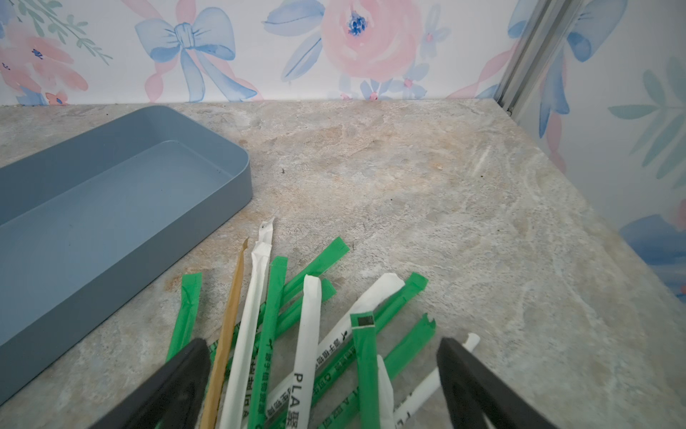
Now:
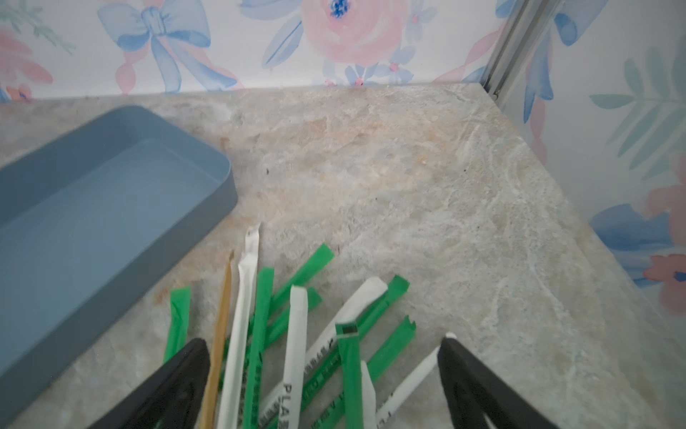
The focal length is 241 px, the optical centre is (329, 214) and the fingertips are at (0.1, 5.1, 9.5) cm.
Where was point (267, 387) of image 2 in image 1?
[276, 380]
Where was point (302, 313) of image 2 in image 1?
[316, 302]
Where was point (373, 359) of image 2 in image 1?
[389, 357]
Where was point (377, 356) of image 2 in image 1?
[394, 354]
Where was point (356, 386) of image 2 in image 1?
[372, 382]
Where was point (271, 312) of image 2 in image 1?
[282, 302]
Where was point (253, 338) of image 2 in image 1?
[264, 326]
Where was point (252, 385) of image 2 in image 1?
[260, 373]
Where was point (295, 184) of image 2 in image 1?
[310, 183]
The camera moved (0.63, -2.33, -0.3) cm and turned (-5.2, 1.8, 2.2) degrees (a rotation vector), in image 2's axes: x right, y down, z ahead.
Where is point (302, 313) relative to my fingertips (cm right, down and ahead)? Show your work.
Match in image 1: (316, 302)
Lens distortion: small
With the camera's turn undone = (316, 302) rotated by (5.2, -1.8, -2.2) degrees = (312, 279)
Shift in y = 279 - 313 = -34 px
Pixels from centre = 279 - 214 = 65 px
Depth = (focal length × move down - pixels from centre × move ahead) / shift = (241 × (-2.33) - 65 × (-0.3)) / (-34) = (-561.53 - (-19.5)) / (-34) = -542.03 / (-34) = 15.9 cm
Right of the camera ≈ -1.7 cm
Down from the camera ≈ 6.1 cm
From the fingertips = (right, down, depth) - fingertips = (-1.7, 6.1, 15.9) - (0.1, 5.1, 9.5) = (-1.8, 1.0, 6.4) cm
Is that point where the fingertips would close? no
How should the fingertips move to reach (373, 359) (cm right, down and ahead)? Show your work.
Match in image 1: (389, 357)
Lens distortion: small
With the camera's turn undone = (389, 357) rotated by (5.2, -1.8, -2.2) degrees = (383, 326)
Shift in y = 326 - 359 = -33 px
Pixels from centre = 326 - 214 = 112 px
Depth = (focal length × move down - pixels from centre × move ahead) / shift = (241 × (-2.33) - 112 × (-0.3)) / (-33) = (-561.53 - (-33.6)) / (-33) = -527.93 / (-33) = 16.0 cm
Right of the camera ≈ 2.9 cm
Down from the camera ≈ 9.0 cm
From the fingertips = (right, down, depth) - fingertips = (2.9, 9.0, 16.0) - (0.1, 5.1, 9.5) = (2.8, 3.9, 6.5) cm
Is that point where the fingertips would close? no
